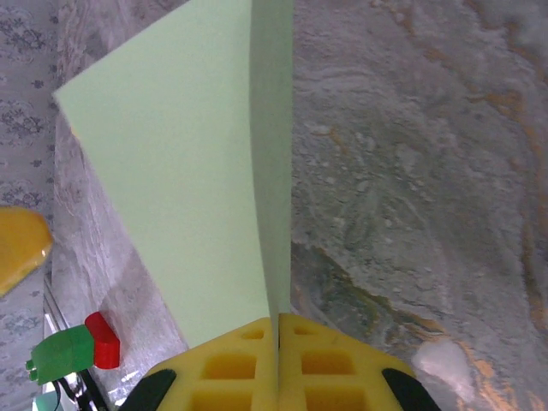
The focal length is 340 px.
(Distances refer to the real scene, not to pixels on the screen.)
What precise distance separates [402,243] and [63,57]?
1.505ft

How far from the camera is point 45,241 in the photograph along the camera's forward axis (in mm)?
160

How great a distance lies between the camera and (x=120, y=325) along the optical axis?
337 mm

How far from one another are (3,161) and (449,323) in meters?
0.564

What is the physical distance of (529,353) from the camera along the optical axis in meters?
0.101

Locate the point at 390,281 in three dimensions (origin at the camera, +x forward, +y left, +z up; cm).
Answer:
(13.1, -4.6, -3.0)

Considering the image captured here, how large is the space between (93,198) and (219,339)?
0.350m

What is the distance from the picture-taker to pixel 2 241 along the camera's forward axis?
155mm

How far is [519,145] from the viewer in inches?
3.92

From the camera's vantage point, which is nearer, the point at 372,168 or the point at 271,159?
the point at 271,159

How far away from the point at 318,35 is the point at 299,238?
0.093 m

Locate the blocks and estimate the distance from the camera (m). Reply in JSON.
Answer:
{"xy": [73, 347], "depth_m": 0.326}

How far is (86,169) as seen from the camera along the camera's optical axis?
0.378 meters

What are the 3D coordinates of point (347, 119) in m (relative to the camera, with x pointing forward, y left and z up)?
(0.140, -0.030, 0.036)

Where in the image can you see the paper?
(197, 188)

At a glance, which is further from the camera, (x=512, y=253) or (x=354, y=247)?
(x=354, y=247)

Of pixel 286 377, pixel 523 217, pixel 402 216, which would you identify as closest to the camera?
pixel 286 377

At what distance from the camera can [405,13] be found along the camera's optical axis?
12.0 centimetres

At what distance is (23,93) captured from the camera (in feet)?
1.462
